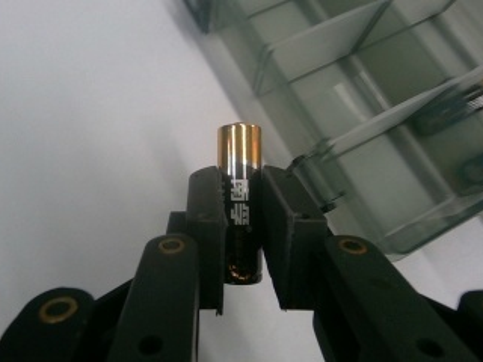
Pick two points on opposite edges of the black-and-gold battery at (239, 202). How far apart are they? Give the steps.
Actual span ≈ 4.5 cm
Edge pixels: (239, 122), (239, 284)
Apparent span = 284 - 122 = 162 px
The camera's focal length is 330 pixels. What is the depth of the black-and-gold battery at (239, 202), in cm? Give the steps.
Distance = focal length · actual span / apparent span = 330 · 4.5 / 162 = 9.2 cm
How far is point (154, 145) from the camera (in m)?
0.173
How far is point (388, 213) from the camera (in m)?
0.163
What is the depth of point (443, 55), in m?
0.186
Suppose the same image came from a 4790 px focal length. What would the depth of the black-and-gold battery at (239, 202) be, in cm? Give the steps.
Distance = focal length · actual span / apparent span = 4790 · 4.5 / 162 = 133.1 cm
